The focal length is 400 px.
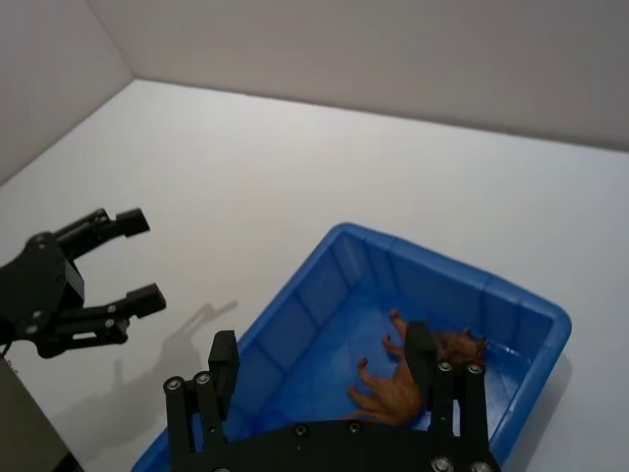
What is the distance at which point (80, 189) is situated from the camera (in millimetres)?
652

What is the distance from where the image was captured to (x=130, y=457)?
33.5 centimetres

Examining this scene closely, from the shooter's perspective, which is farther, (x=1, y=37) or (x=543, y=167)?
(x=1, y=37)

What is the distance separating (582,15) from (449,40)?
11.5cm

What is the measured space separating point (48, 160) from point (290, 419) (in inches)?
28.41

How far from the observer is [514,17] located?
0.353 metres

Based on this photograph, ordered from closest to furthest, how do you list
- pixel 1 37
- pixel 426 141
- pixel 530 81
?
pixel 530 81, pixel 426 141, pixel 1 37

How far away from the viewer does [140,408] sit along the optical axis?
362 millimetres

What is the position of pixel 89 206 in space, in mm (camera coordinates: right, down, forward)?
(-346, -45, 609)

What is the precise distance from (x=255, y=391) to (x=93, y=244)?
16.4cm

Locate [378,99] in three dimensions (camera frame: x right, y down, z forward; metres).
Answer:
(0.083, -0.176, 0.518)

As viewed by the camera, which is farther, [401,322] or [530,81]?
[530,81]

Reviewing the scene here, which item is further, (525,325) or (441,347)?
(441,347)

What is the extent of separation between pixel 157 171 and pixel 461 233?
0.452m

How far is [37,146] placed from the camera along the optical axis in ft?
2.561

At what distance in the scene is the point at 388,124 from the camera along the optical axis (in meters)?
0.507

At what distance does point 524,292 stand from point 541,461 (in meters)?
0.109

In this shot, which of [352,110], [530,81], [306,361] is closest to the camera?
[306,361]

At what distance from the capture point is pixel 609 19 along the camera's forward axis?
1.034 ft

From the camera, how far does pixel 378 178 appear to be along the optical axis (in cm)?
45.5

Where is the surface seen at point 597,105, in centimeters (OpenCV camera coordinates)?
(25.9, -11.9, 36.7)

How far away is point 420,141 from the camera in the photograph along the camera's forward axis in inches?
18.53

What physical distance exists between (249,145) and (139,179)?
0.605ft
